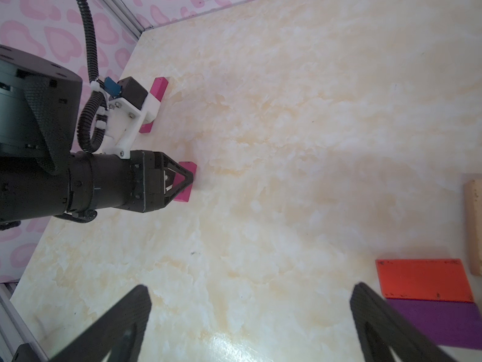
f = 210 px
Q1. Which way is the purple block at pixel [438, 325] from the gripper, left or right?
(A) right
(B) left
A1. A

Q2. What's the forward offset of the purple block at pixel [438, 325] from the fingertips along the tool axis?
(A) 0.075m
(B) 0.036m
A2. B

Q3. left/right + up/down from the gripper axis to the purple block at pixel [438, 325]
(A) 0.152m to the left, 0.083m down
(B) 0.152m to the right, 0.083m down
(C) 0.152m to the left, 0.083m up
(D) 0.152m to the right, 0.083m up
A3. B

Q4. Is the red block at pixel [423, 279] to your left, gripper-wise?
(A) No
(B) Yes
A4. A

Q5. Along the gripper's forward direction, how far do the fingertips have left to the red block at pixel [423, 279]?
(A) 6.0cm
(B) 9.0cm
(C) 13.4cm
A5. A

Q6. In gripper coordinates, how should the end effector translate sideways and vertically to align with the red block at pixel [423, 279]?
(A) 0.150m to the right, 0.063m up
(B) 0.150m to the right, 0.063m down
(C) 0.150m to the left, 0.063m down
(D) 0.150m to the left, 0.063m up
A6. B

